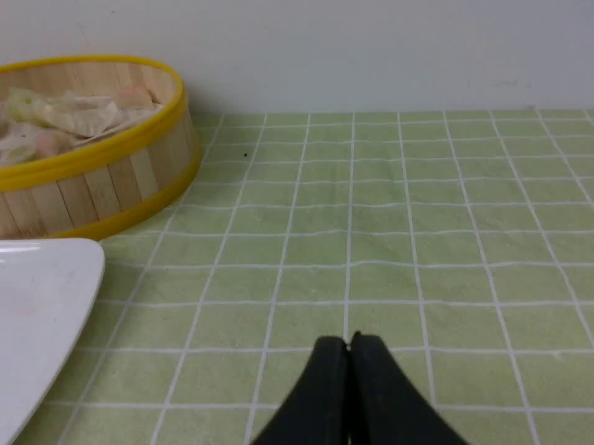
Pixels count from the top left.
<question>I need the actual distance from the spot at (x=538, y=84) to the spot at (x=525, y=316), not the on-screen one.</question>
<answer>roughly 32.4 cm</answer>
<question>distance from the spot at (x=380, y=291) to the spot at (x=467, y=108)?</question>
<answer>Straight line: 30.9 cm.</answer>
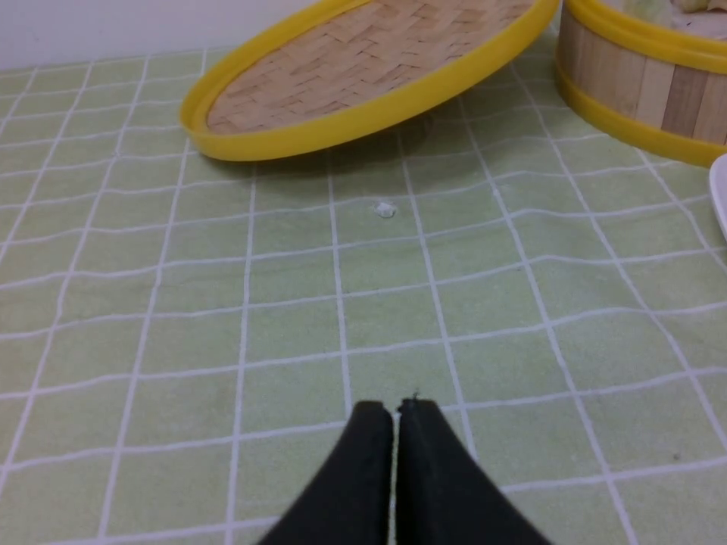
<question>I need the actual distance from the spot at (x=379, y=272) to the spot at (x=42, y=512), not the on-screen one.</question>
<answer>roughly 18.5 cm</answer>
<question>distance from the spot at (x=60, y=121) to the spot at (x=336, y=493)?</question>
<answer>Straight line: 50.3 cm.</answer>
